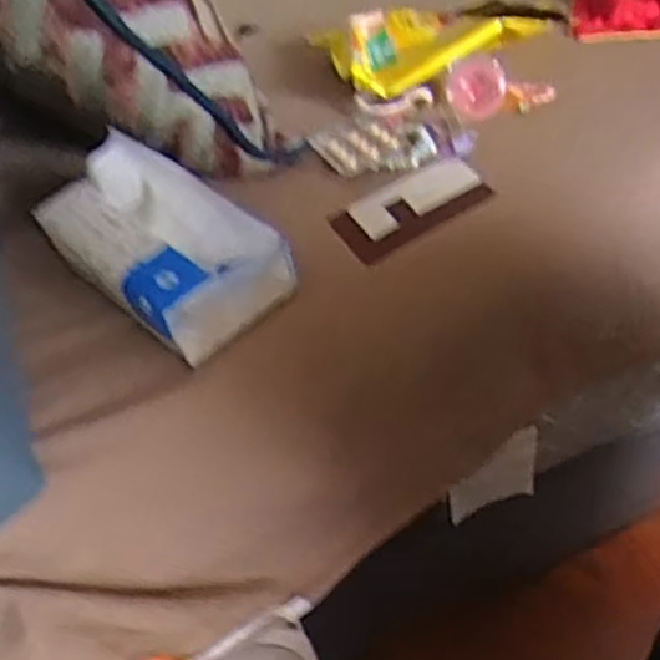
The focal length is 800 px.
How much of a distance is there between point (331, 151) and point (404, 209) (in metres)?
0.086

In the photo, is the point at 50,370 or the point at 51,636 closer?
the point at 51,636

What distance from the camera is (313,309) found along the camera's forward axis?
1.660ft

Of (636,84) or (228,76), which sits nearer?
(228,76)

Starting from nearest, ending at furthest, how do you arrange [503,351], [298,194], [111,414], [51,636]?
[51,636], [111,414], [503,351], [298,194]

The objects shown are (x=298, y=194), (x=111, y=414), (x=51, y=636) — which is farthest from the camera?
(x=298, y=194)

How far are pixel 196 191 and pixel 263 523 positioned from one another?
213 millimetres

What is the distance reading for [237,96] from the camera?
598 millimetres

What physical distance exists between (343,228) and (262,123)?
0.387ft

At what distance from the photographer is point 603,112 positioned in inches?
24.48

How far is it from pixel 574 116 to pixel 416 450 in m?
0.286

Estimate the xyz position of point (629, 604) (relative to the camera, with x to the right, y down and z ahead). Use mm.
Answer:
(347, 318, 876)

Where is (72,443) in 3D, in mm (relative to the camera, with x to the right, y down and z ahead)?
(-148, 67, 476)

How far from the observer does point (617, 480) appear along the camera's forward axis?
754 mm

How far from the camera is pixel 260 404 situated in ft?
1.650

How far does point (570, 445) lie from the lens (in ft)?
2.195

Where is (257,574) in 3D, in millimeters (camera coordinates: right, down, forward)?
(-47, 158, 511)

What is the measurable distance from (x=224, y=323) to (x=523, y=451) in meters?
0.277

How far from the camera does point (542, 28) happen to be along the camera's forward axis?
642 mm

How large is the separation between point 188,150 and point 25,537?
0.292 meters

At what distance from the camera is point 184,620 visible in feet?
1.472

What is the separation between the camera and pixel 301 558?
1.710 ft
